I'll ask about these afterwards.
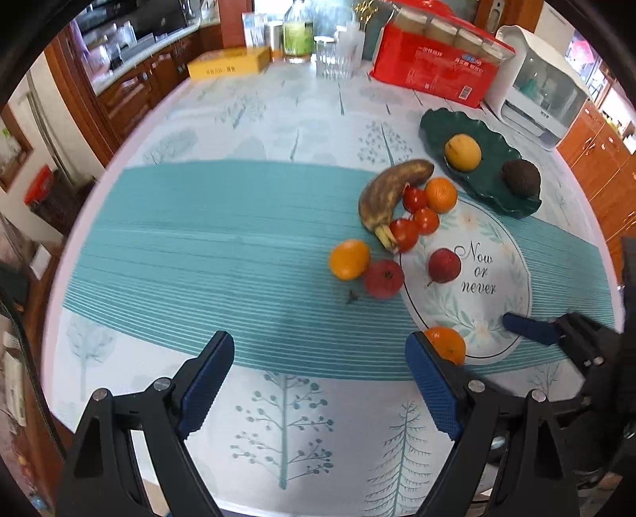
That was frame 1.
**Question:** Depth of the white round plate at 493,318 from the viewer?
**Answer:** 21 cm.

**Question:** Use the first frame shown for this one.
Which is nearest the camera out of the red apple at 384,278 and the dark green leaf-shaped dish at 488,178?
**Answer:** The red apple.

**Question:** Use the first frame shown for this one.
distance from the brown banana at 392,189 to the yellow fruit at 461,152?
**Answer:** 14 cm.

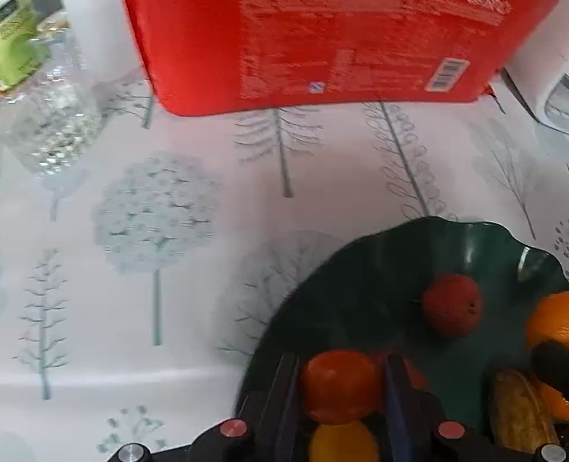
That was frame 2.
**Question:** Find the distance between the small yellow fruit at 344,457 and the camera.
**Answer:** 12 cm.

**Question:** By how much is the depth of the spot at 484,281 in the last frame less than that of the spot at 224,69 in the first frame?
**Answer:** 21 cm.

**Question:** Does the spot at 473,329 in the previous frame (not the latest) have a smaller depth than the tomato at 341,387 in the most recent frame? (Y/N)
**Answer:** N.

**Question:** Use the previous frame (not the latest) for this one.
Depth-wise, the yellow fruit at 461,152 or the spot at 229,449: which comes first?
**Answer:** The spot at 229,449.

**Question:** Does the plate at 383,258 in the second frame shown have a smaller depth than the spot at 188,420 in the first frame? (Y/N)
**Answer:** N.

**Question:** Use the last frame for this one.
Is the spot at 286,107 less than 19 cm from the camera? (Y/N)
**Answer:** N.

